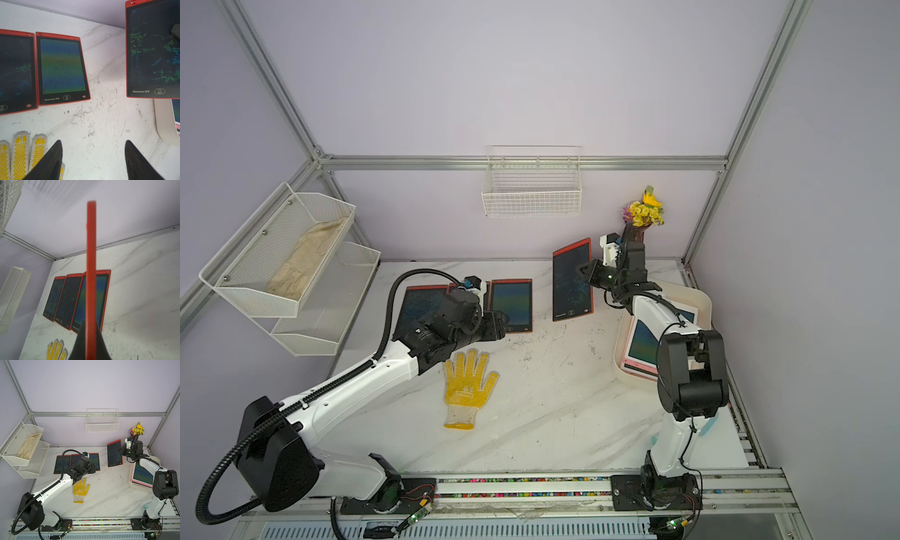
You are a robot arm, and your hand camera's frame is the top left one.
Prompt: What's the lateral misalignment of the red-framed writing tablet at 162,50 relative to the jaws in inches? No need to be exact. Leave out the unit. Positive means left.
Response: -6

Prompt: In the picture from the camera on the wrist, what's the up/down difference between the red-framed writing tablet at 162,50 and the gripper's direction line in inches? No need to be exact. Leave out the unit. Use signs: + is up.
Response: +2

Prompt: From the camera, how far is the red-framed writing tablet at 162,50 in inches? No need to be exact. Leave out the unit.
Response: 9

